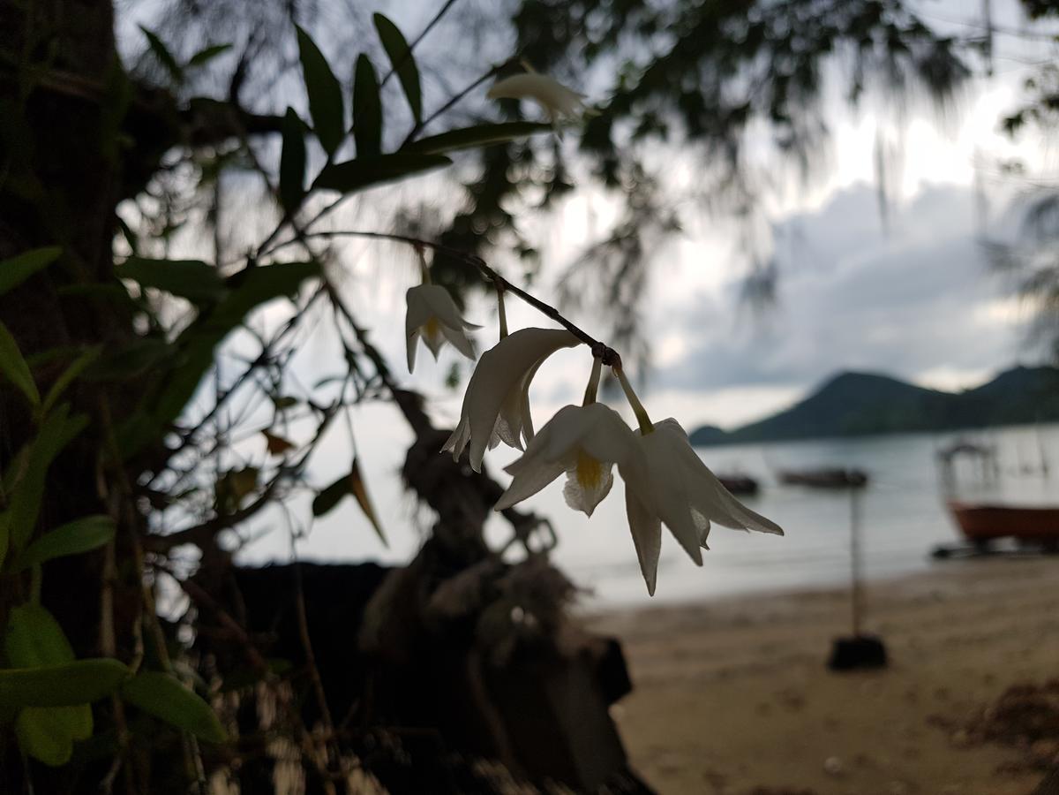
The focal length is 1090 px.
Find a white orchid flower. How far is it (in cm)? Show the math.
Location: (678, 498)
Endpoints: (635, 436), (708, 547)
Size in the image = √((708 - 635)² + (547 - 436)²) = 133 px
Actual size ≈ 3.6 cm
Depth = focal length · actual size / size in the image = 1090 · 3.6 / 133 = 29.5 cm
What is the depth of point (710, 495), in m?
0.30
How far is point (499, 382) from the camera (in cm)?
30.7
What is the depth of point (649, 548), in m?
0.30
